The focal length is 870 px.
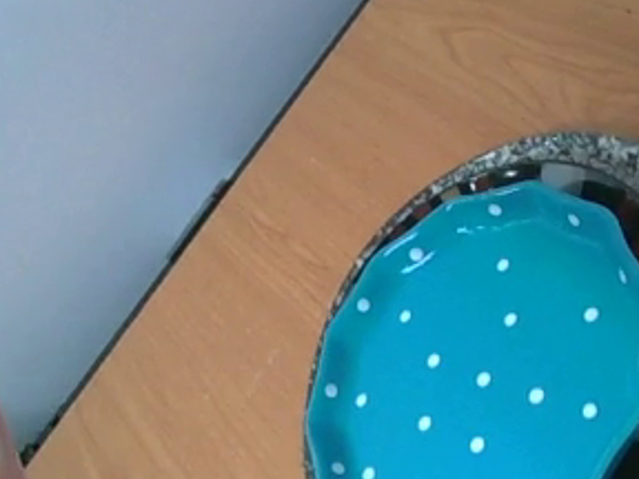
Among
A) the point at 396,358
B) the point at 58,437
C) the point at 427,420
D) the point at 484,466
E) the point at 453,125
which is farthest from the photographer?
the point at 58,437

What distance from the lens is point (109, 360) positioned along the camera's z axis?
726 millimetres

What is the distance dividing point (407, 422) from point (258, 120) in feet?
1.366

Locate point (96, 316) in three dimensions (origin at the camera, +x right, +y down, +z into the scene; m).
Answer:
(-0.193, 0.069, 0.807)

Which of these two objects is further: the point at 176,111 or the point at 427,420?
the point at 176,111

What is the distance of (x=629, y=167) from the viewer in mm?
433

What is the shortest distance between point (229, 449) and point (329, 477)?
0.156m

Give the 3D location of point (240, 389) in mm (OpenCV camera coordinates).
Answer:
(-51, 101, 598)

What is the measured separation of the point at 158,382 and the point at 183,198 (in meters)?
0.189

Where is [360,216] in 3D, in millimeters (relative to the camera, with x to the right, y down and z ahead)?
(29, -15, 589)

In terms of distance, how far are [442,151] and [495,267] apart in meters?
0.141

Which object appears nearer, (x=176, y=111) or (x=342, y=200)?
(x=342, y=200)

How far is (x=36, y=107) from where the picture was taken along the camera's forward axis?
2.318ft

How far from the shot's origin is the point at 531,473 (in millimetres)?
368

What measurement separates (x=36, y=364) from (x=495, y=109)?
480mm

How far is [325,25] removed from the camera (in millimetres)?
774

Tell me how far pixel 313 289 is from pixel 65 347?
313 mm

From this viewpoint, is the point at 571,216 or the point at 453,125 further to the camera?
the point at 453,125

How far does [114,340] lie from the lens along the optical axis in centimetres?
75.6

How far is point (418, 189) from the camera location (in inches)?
22.09

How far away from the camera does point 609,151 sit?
442 mm

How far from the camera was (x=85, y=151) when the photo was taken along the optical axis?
0.736 m

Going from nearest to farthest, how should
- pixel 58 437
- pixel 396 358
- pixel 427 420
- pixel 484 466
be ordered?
pixel 484 466 < pixel 427 420 < pixel 396 358 < pixel 58 437
